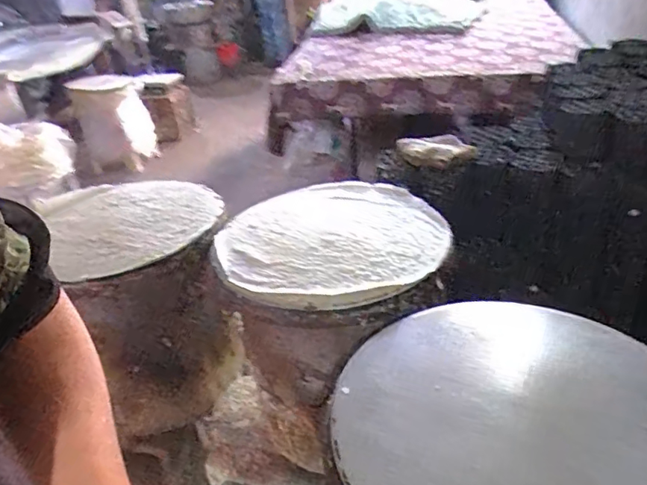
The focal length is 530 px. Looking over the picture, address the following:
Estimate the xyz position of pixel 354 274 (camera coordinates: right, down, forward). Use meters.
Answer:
(0.048, 0.050, 0.801)

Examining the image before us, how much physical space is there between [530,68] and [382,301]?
157.4cm

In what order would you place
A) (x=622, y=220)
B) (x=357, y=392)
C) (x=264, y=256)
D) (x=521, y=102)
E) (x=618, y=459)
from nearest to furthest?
(x=618, y=459) < (x=357, y=392) < (x=264, y=256) < (x=622, y=220) < (x=521, y=102)

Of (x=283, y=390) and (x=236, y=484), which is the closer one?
(x=283, y=390)

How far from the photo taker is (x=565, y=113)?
1155mm

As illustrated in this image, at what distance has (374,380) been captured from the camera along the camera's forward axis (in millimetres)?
609

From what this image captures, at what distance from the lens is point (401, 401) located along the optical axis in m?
0.577

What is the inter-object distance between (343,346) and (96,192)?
2.547 ft

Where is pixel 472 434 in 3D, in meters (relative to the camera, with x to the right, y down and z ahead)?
(0.150, 0.194, 0.528)

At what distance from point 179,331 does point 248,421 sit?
24.2cm

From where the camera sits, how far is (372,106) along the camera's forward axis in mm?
2147

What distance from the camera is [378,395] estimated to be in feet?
1.930

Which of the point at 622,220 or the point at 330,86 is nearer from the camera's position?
the point at 622,220

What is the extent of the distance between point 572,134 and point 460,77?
1.018 meters

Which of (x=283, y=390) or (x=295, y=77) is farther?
(x=295, y=77)

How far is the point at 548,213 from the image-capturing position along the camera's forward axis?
108.3 cm

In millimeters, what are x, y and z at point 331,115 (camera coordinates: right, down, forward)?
(35, -554, 2298)

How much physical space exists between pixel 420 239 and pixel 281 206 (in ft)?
0.985

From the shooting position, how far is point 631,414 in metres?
0.534

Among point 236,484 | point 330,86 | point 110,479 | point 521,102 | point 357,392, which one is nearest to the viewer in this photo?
point 110,479

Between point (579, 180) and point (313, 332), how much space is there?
0.631 meters

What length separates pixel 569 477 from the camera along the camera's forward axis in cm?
48.0

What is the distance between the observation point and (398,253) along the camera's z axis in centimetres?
84.2
